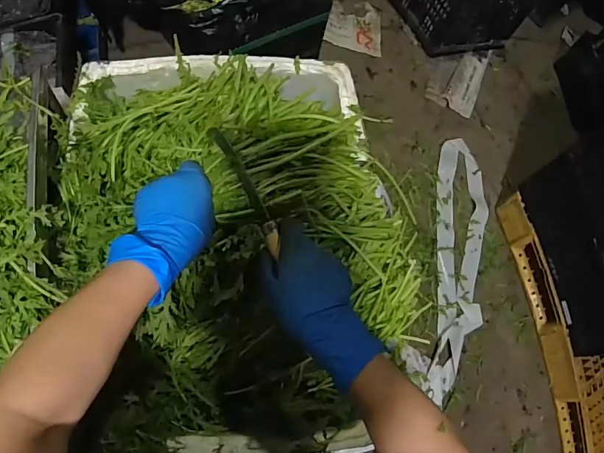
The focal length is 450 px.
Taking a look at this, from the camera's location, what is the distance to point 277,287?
1.302 ft

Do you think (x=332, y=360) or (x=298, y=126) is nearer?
(x=332, y=360)

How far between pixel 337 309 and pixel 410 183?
1.187 m

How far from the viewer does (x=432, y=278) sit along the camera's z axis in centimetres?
144.4

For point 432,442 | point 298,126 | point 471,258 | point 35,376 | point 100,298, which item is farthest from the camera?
point 471,258

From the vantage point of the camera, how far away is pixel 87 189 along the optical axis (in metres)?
0.573

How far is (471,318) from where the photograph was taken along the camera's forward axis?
4.535ft

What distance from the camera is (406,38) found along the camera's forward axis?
170.8 centimetres

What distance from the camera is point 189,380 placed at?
543mm

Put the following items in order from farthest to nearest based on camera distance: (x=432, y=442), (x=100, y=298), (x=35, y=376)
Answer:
(x=432, y=442) → (x=100, y=298) → (x=35, y=376)

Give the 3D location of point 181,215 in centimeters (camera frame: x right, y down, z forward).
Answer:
(-10.4, -1.0, 38.5)

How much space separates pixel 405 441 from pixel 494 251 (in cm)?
130.4

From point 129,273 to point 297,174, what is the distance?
0.730 feet

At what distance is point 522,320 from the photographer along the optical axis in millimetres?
1462

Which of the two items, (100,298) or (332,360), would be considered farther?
(332,360)

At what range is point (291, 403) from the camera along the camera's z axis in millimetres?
577

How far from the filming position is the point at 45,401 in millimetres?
236

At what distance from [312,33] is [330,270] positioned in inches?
45.20

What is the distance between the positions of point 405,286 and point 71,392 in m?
0.436

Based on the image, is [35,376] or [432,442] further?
[432,442]

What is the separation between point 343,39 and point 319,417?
145.5 cm

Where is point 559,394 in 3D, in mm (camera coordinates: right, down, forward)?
(983, 573, 1381)

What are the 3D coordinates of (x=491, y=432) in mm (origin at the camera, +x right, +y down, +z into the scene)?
(673, 659, 1315)
